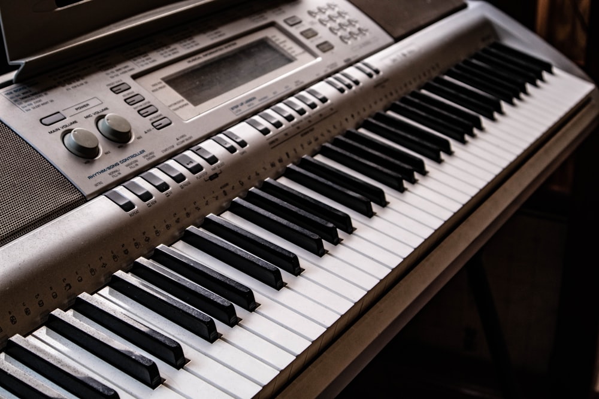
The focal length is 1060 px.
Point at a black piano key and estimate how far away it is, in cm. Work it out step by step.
Pixel: (106, 348)
Edges: (48, 316), (161, 380)
Apparent span = √((161 − 48)² + (380 − 316)²) = 130 px
Real span ≈ 7.4 cm
Depth = focal length × real span ÷ apparent span = 1060 × 7.4 ÷ 130 = 60.3 cm
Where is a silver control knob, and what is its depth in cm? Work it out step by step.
Pixel: (82, 143)
Edges: (64, 134), (98, 151)
Apparent span = √((98 − 64)² + (151 − 134)²) = 38 px
Real span ≈ 2.5 cm
Depth = focal length × real span ÷ apparent span = 1060 × 2.5 ÷ 38 = 69.7 cm
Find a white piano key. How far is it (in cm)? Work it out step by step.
Pixel: (272, 332)
Edges: (235, 310), (305, 349)
Apparent span = √((305 − 235)² + (349 − 310)²) = 80 px
Real span ≈ 4.8 cm
Depth = focal length × real span ÷ apparent span = 1060 × 4.8 ÷ 80 = 63.6 cm
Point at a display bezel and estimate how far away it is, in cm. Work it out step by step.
Pixel: (212, 59)
Edges: (153, 93), (302, 46)
Apparent span = √((302 − 153)² + (93 − 46)²) = 156 px
Real span ≈ 12.3 cm
Depth = focal length × real span ÷ apparent span = 1060 × 12.3 ÷ 156 = 83.6 cm
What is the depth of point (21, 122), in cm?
71.9
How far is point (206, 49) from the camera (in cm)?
84.9
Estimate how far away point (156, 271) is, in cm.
66.7
